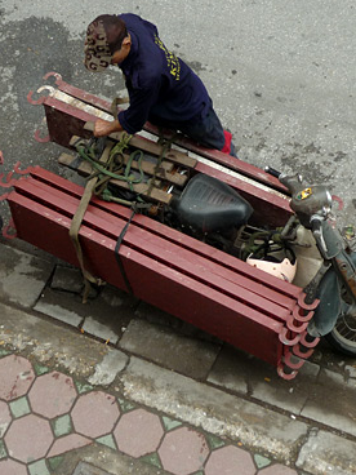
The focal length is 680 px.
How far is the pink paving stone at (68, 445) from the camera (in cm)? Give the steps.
Edge pixels: (46, 456), (90, 440)
Physical size ≈ 29.3 cm
Size in pixels = √((90 − 46)² + (456 − 440)²) = 47 px
Distance = focal length × physical size / size in pixels = 680 × 29.3 / 47 = 423.9 cm
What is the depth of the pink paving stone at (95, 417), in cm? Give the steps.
Edge pixels: (71, 414), (119, 414)
Physical size ≈ 31.0 cm
Size in pixels = 119 − 71 = 48 px
Distance = focal length × physical size / size in pixels = 680 × 31.0 / 48 = 439.2 cm
